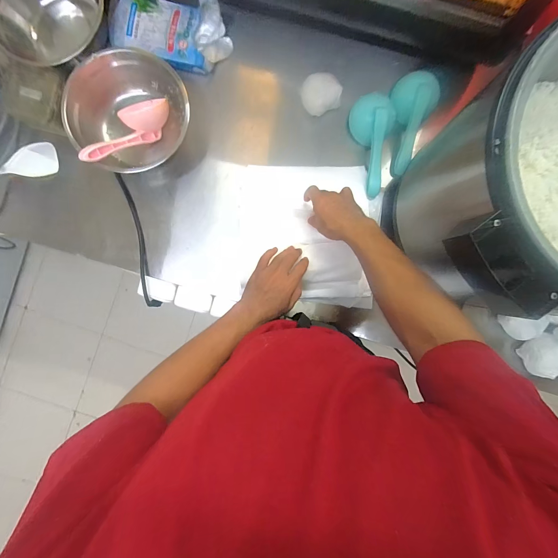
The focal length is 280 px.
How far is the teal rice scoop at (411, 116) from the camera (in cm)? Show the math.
Endpoints: (437, 77), (390, 175)
Actual size ~ 22.8 cm
Size in pixels = sqrt((437 - 390)**2 + (175 - 77)**2) = 109 px
Depth = focal length * actual size / size in pixels = 280 * 22.8 / 109 = 58.6 cm
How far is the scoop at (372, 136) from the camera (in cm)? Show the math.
Endpoints: (388, 97), (367, 198)
Actual size ~ 21.4 cm
Size in pixels = sqrt((388 - 367)**2 + (198 - 97)**2) = 103 px
Depth = focal length * actual size / size in pixels = 280 * 21.4 / 103 = 58.2 cm
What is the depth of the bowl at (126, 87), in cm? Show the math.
Endpoints: (61, 110), (190, 110)
Actual size ~ 25.8 cm
Size in pixels = 190 - 61 = 129 px
Depth = focal length * actual size / size in pixels = 280 * 25.8 / 129 = 56.0 cm
